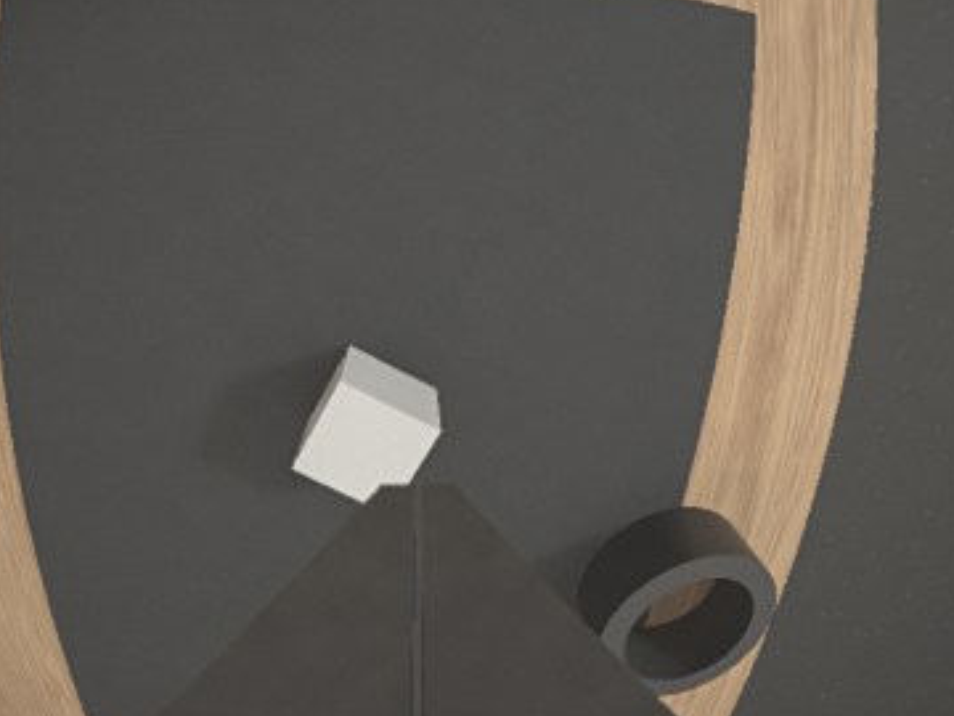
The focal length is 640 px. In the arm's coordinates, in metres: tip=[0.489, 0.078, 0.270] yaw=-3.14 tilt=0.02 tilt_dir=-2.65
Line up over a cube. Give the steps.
Cube: pixel (369, 428)
Spot straight below the gripper: (412, 272)
Offset right in the image ≈ -0.018 m
Offset up in the image ≈ -0.055 m
Image right, in the arm's axes = (cos(yaw), sin(yaw)) = (cos(-3.14), sin(-3.14)) = (-1.000, -0.002)
Image up, in the arm's axes = (-sin(yaw), cos(yaw)) = (0.002, -1.000)
Move = offset right · image right + offset up · image up = -0.018 · (-1.000, -0.002) + (-0.055) · (0.002, -1.000) = (0.018, 0.055) m
Target = tip + move = (0.489, 0.078) + (0.018, 0.055) = (0.507, 0.133) m
Length of the move = √(0.018² + 0.055²) = 0.058 m
Lined up already (within 0.02 m)? 0.058 ≥ 0.02, so no
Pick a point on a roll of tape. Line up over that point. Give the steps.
Roll of tape: pixel (661, 566)
Spot straight below the gripper: (412, 272)
Offset right in the image ≈ 0.121 m
Offset up in the image ≈ -0.139 m
Image right, in the arm's axes = (cos(yaw), sin(yaw)) = (cos(-3.14), sin(-3.14)) = (-1.000, -0.002)
Image up, in the arm's axes = (-sin(yaw), cos(yaw)) = (0.002, -1.000)
Move = offset right · image right + offset up · image up = 0.121 · (-1.000, -0.002) + (-0.139) · (0.002, -1.000) = (-0.121, 0.139) m
Target = tip + move = (0.489, 0.078) + (-0.121, 0.139) = (0.368, 0.217) m
Length of the move = √((-0.121)² + 0.139²) = 0.184 m
Lined up already (within 0.02 m)? 0.184 ≥ 0.02, so no
